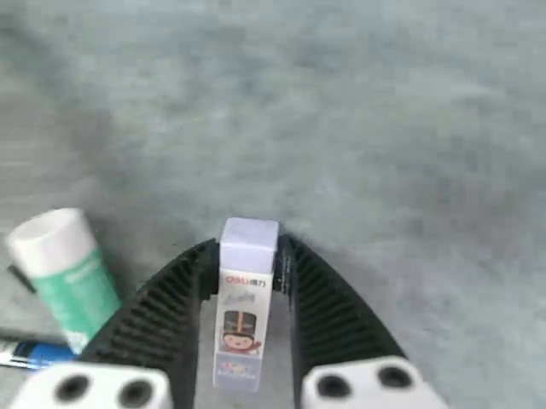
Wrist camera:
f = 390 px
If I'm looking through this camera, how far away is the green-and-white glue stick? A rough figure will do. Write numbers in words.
Eleven centimetres
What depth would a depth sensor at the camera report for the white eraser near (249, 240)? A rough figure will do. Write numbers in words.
Eleven centimetres
